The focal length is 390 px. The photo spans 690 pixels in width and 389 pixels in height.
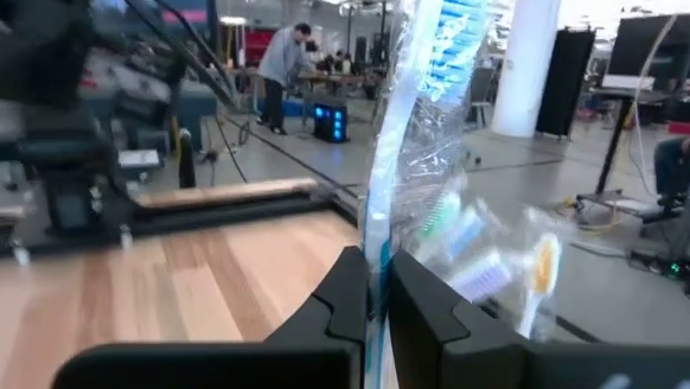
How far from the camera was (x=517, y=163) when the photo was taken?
4.74 m

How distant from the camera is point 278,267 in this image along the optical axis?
47.1cm

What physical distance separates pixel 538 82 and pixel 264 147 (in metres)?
4.04

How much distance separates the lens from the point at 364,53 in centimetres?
531.6

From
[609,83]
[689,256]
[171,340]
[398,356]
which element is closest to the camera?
[398,356]

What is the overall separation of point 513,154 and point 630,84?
2112 millimetres

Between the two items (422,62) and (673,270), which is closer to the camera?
(422,62)

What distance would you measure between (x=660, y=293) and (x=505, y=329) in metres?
2.81

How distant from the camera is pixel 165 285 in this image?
41.8cm

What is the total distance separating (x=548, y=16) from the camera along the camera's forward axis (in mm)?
5311

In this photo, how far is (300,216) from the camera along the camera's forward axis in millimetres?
625

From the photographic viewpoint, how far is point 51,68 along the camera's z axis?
20.1 cm

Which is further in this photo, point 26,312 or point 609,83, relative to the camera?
point 609,83

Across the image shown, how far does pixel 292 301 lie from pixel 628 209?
11.761 ft

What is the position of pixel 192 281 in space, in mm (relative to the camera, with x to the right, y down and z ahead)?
(-171, 98, 427)

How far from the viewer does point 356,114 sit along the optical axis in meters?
5.58

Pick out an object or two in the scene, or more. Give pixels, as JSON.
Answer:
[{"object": "clear wrapper", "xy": [425, 78]}]

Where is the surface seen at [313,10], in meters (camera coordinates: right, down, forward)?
(-0.434, -2.520, 5.264)
